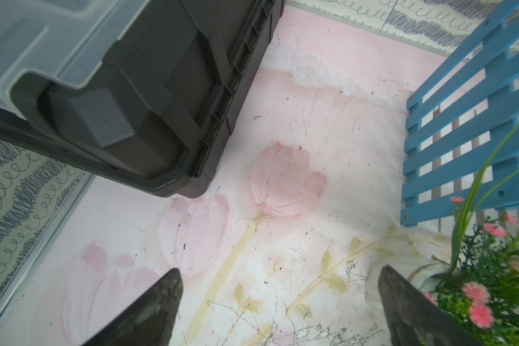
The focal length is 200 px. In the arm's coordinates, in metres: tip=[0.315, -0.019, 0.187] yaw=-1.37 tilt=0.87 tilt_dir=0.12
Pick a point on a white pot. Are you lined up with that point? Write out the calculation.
White pot: pixel (416, 270)
Spot straight below the gripper: (268, 264)
Gap right in the image ≈ 0.145 m
Gap up in the image ≈ -0.004 m
Image right, in the arm's axes = (cos(yaw), sin(yaw)) = (cos(-1.37), sin(-1.37)) = (0.199, -0.980)
Image up, in the arm's axes = (-sin(yaw), cos(yaw)) = (0.980, 0.199)
Move = gap right · image right + gap up · image up = 0.145 · (0.199, -0.980) + (-0.004) · (0.980, 0.199) = (0.025, -0.143) m
New position = tip + move = (0.315, -0.019) + (0.025, -0.143) = (0.340, -0.162) m
Distance to move = √(0.025² + (-0.143)²) = 0.145 m
Lined up (within 0.02 m)? 0.145 ≥ 0.02, so no
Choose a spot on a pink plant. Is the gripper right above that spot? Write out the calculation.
Pink plant: pixel (474, 290)
Spot straight below the gripper: (268, 264)
Gap right in the image ≈ 0.108 m
Gap up in the image ≈ -0.008 m
Image right, in the arm's axes = (cos(yaw), sin(yaw)) = (cos(-1.37), sin(-1.37)) = (0.199, -0.980)
Image up, in the arm's axes = (-sin(yaw), cos(yaw)) = (0.980, 0.199)
Move = gap right · image right + gap up · image up = 0.108 · (0.199, -0.980) + (-0.008) · (0.980, 0.199) = (0.014, -0.107) m
New position = tip + move = (0.315, -0.019) + (0.014, -0.107) = (0.329, -0.126) m
Distance to move = √(0.014² + (-0.107)²) = 0.108 m
Lined up (within 0.02 m)? 0.108 ≥ 0.02, so no
